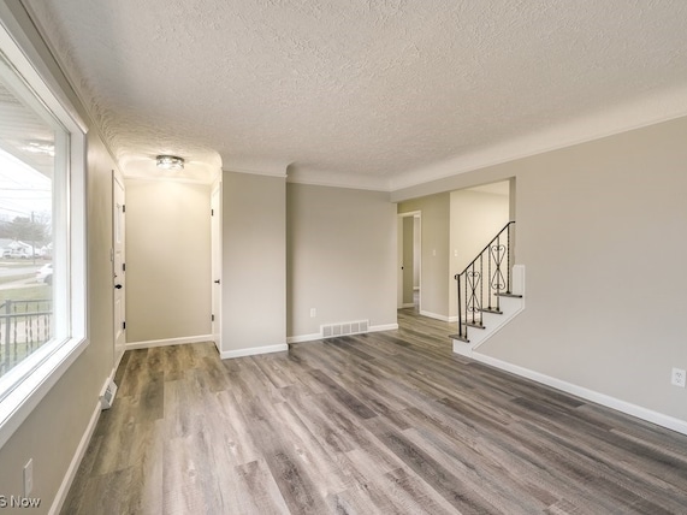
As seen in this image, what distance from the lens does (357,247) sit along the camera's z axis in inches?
208

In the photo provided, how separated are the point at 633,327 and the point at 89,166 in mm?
4273

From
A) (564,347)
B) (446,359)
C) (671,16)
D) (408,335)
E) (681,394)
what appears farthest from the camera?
(408,335)

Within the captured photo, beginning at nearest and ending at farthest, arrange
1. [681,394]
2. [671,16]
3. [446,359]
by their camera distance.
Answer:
[671,16]
[681,394]
[446,359]

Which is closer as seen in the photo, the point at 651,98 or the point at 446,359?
the point at 651,98

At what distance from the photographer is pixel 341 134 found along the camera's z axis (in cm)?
330

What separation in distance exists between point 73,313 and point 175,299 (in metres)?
2.58

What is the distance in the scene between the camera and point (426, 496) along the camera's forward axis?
5.75ft

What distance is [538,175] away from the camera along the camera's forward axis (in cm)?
324

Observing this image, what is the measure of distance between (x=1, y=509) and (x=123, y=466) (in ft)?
3.27

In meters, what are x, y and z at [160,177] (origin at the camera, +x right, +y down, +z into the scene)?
(-2.46, -1.08, 4.64)

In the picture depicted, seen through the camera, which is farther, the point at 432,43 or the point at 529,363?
the point at 529,363

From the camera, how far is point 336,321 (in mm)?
5135

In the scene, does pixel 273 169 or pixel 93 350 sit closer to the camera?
pixel 93 350

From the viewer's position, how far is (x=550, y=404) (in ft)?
9.07

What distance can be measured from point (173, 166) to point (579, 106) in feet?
13.9

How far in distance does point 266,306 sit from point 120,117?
248cm

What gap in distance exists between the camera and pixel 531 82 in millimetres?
2235

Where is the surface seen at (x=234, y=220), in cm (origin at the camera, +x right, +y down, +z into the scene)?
(-133, -45, 417)

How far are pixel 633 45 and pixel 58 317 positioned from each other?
372cm

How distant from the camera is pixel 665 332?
7.85 ft

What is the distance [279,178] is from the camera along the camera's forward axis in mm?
4406

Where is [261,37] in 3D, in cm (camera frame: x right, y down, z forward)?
(-44, -119, 184)
